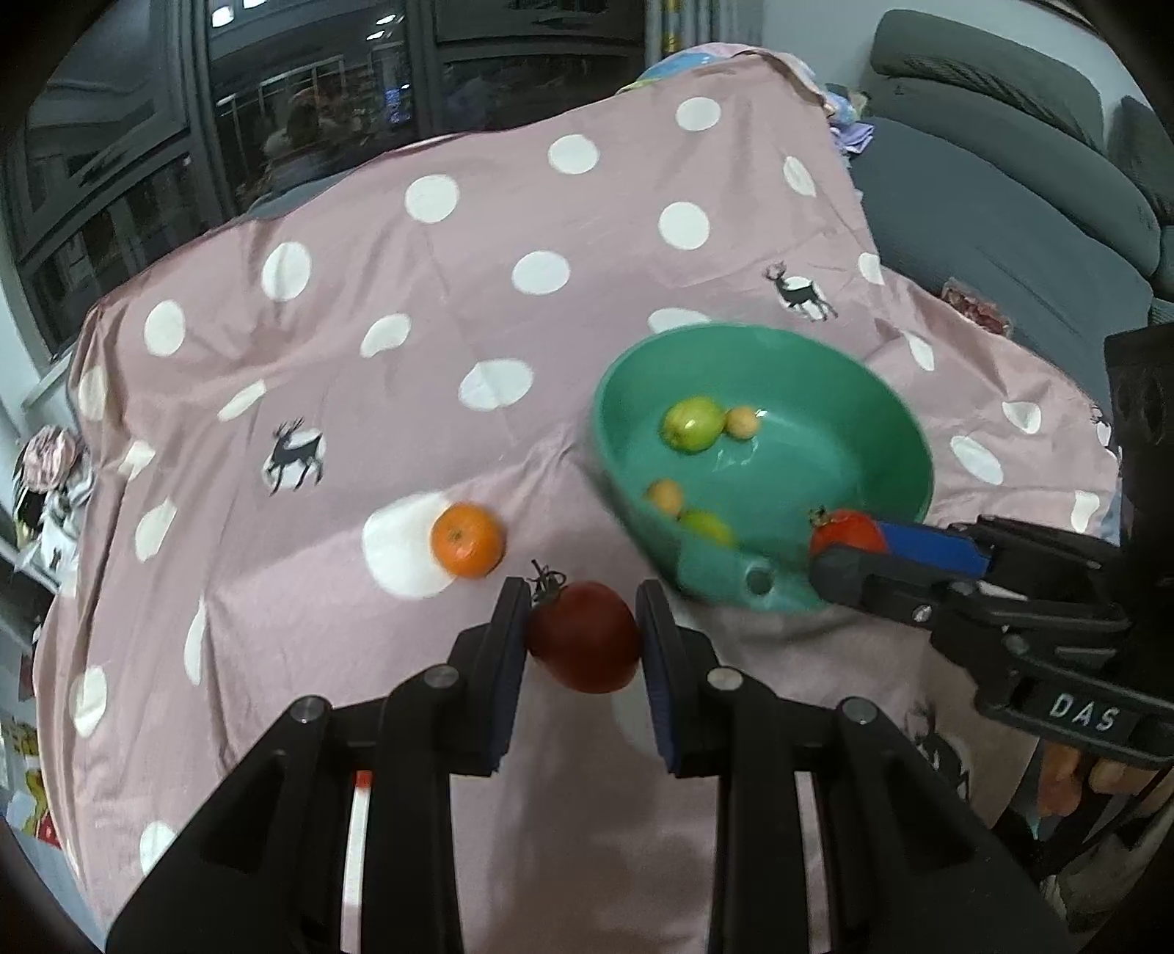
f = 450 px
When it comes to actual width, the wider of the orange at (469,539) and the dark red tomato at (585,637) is the orange.
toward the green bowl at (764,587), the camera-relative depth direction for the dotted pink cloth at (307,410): closer
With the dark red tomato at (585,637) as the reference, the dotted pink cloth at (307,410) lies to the left in the picture.
